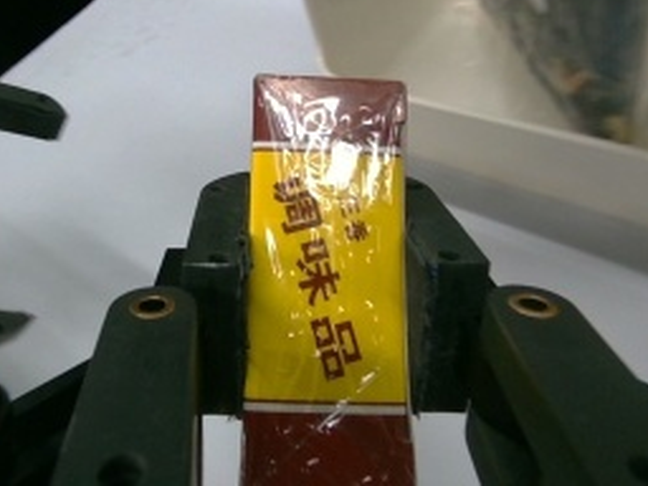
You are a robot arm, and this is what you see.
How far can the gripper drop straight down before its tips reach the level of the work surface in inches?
4.6 inches.
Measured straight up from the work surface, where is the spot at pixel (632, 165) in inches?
1.8 inches.
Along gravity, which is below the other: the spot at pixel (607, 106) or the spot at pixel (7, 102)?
The spot at pixel (607, 106).
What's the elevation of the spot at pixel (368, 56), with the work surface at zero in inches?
1.0 inches.
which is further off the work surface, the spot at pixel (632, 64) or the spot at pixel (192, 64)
The spot at pixel (632, 64).
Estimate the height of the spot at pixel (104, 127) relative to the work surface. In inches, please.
0.0 inches.
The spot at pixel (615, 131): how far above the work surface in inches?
1.9 inches.
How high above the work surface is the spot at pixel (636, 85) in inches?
2.7 inches.
